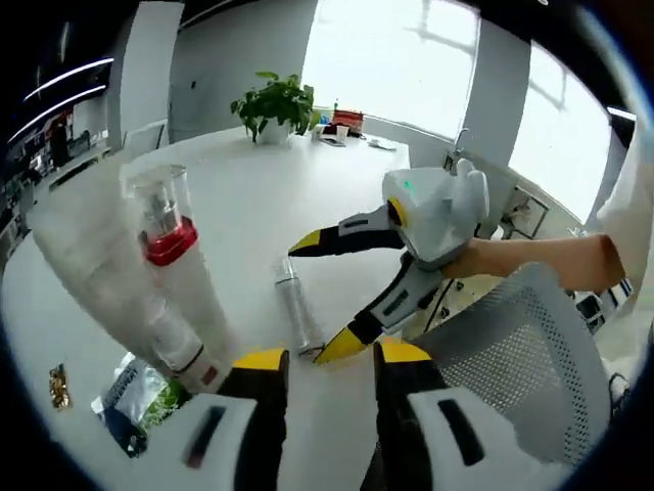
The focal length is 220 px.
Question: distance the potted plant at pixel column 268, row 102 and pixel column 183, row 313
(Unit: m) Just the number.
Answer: 0.822

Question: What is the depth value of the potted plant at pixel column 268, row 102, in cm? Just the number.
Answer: 67.2

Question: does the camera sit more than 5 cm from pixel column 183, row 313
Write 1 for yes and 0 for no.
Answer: 1

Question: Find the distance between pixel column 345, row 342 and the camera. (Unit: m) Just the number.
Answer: 0.165

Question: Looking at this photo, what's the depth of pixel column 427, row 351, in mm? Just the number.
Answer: 178

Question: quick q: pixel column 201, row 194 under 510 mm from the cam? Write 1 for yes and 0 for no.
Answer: 1

